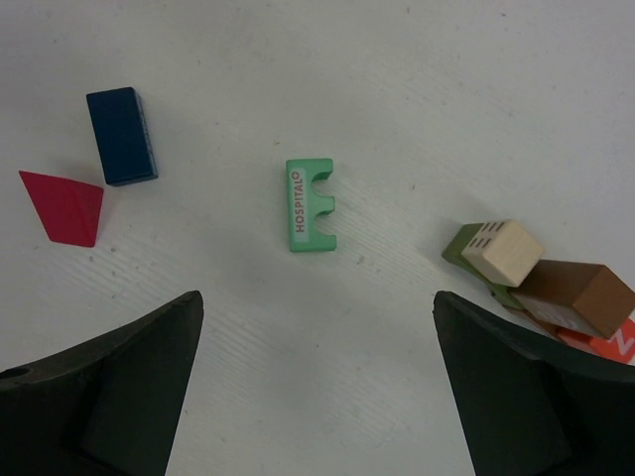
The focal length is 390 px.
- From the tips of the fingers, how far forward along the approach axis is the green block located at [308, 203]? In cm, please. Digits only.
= 9.3
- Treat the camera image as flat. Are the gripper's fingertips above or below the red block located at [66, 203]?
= below
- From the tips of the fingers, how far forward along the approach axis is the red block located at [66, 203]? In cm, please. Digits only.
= 9.2
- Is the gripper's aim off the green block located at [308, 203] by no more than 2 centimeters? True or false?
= false
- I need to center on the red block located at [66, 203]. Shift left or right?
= left
